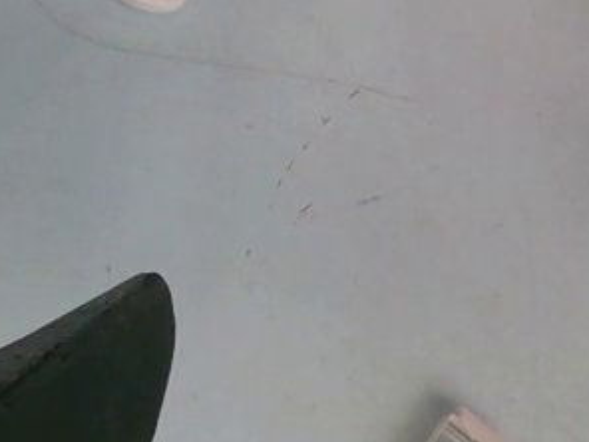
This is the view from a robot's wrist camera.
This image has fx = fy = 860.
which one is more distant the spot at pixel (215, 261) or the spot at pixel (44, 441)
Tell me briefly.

The spot at pixel (215, 261) lies farther out.

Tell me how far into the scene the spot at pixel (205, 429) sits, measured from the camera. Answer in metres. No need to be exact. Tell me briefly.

Depth: 0.30 m.

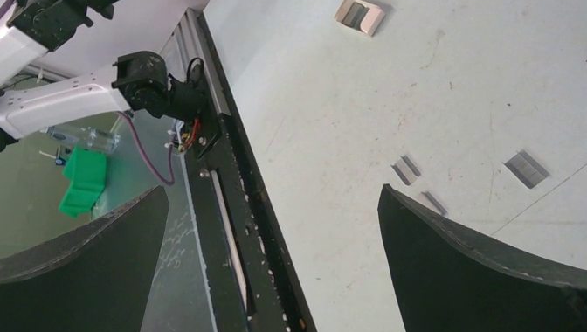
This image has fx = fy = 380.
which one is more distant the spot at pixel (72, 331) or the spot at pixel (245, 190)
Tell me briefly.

The spot at pixel (245, 190) lies farther out.

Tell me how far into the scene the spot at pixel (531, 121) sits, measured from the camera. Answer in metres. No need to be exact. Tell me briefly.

Depth: 0.29 m.

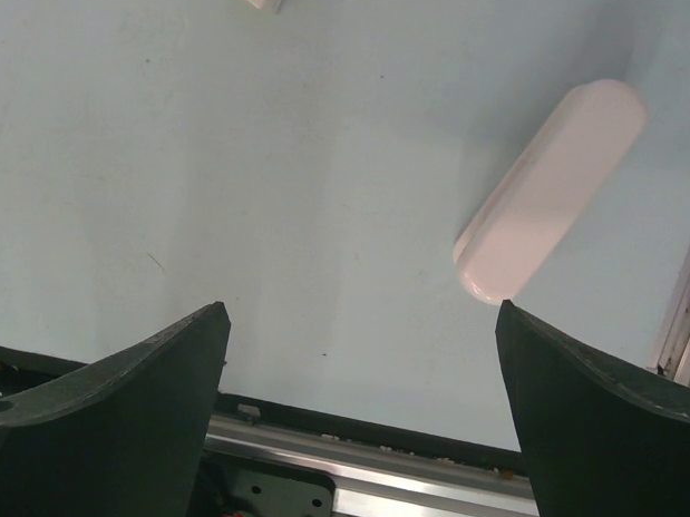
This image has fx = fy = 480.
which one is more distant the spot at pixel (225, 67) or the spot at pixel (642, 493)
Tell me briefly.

The spot at pixel (225, 67) lies farther out.

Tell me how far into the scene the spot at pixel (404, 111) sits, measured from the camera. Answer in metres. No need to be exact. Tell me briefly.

Depth: 0.24 m.

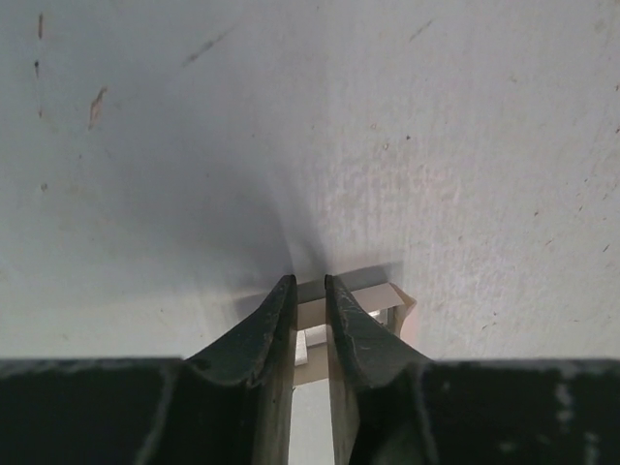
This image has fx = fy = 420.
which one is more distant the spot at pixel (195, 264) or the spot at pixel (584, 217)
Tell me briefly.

The spot at pixel (584, 217) lies farther out.

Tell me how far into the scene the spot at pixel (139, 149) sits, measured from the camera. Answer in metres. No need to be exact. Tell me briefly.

Depth: 0.11 m.

